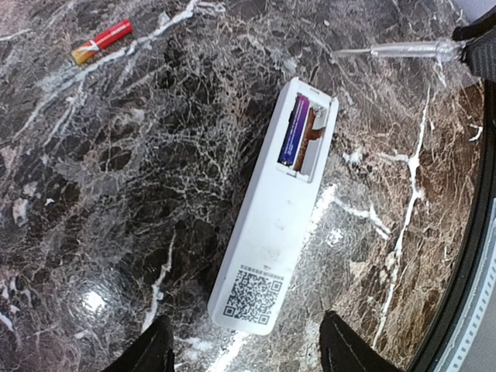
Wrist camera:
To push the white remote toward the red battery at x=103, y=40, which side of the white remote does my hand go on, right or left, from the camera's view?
right

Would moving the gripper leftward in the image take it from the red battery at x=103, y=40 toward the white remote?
no

